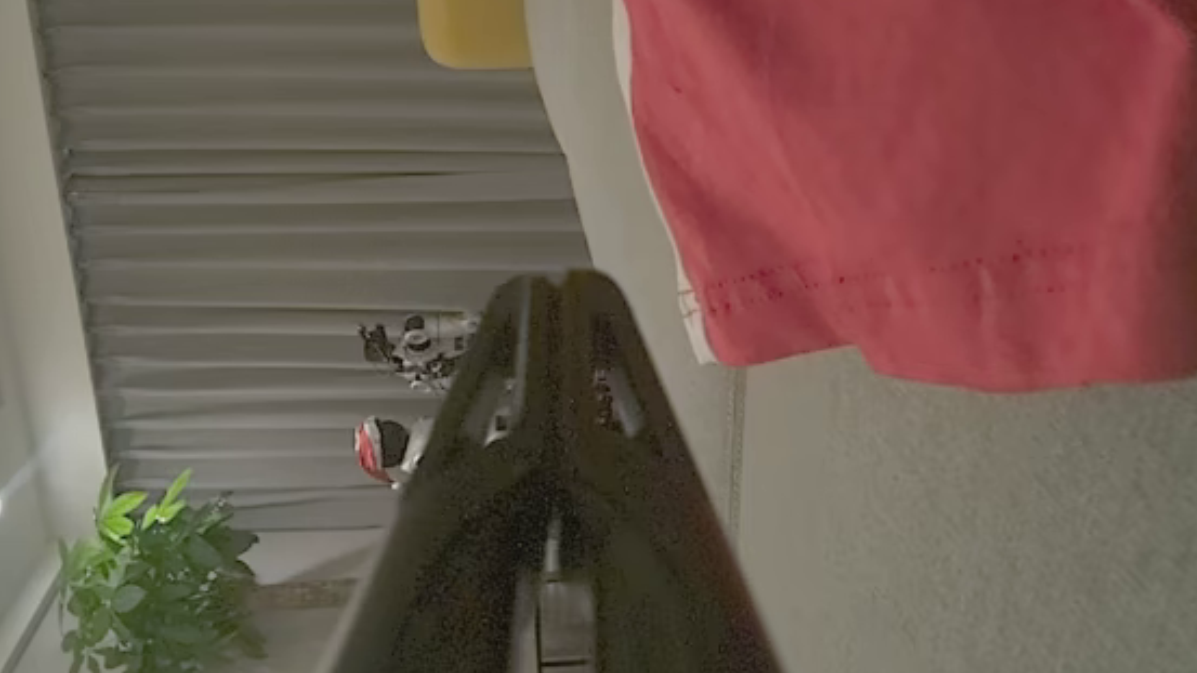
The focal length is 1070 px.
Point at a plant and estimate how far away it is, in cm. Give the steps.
Location: (156, 572)
Opposite edges: (69, 654), (235, 529)
Apparent size = sqrt((235 - 69)**2 + (654 - 529)**2) = 208 px
Real size ~ 70.2 cm
Distance = focal length * real size / apparent size = 1070 * 70.2 / 208 = 361.1 cm
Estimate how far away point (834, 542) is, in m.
0.338
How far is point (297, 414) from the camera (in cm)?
438.3
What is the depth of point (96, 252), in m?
4.136
